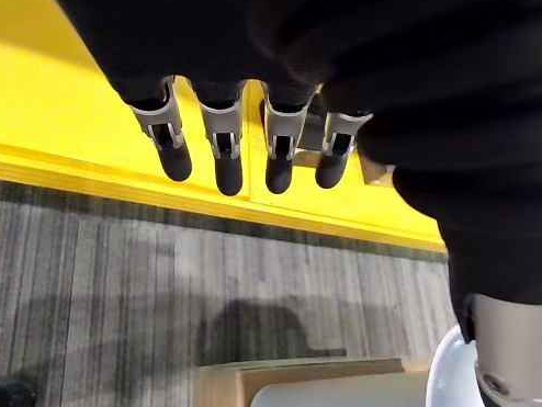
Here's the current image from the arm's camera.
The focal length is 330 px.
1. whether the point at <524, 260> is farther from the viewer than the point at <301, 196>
No.
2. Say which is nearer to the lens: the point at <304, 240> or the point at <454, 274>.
point at <454, 274>
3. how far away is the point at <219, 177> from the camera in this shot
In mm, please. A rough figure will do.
185
